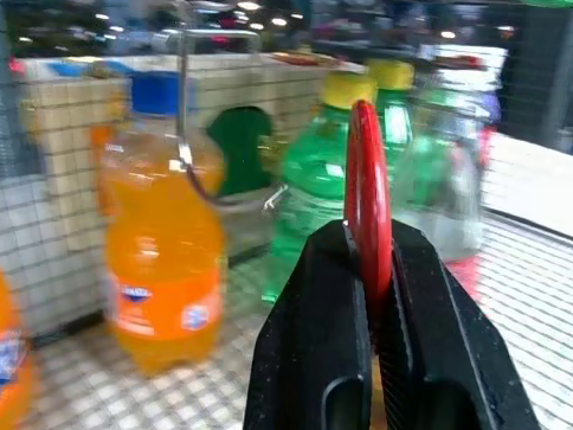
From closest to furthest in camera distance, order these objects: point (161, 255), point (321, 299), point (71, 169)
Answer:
point (321, 299) < point (161, 255) < point (71, 169)

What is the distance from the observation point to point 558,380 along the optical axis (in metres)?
0.270

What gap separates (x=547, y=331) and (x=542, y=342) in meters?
0.014

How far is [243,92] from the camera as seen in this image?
341 millimetres

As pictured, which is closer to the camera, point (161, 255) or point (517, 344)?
point (161, 255)

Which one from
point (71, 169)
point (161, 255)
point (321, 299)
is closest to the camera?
point (321, 299)

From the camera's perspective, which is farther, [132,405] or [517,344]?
[517,344]

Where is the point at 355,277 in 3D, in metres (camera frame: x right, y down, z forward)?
(0.011, 0.009, 0.071)

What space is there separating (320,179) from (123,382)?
15.4 cm

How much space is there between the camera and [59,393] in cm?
25.6

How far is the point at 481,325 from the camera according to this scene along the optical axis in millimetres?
67

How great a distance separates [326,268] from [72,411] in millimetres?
227

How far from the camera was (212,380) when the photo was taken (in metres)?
0.266

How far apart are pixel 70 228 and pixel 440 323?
0.913ft

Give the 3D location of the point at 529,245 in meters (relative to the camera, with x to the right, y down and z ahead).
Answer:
(0.225, 0.029, 0.418)

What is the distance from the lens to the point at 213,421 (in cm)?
24.3

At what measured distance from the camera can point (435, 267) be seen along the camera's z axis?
73mm

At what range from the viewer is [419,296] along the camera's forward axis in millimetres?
67

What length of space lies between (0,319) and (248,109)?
20.8 centimetres

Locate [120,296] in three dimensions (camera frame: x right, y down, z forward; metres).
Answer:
(-0.084, 0.041, 0.245)

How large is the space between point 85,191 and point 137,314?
91 mm

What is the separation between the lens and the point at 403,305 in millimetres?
67
